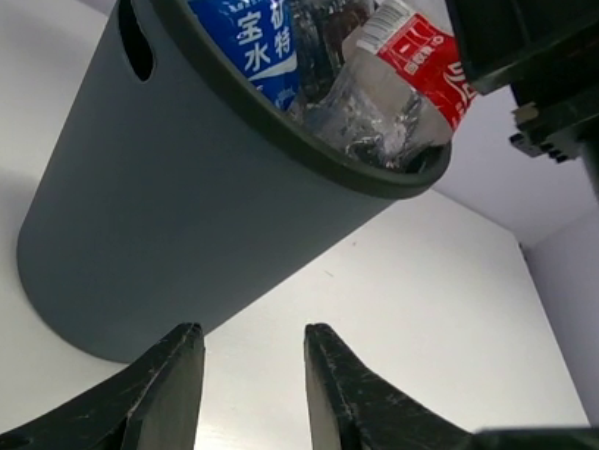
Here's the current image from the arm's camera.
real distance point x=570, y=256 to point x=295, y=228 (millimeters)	821
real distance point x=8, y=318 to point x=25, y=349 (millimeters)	23
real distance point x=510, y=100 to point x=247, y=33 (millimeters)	588
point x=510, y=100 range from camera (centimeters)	77.1
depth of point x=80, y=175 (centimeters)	29.2
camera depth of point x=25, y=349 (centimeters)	35.3
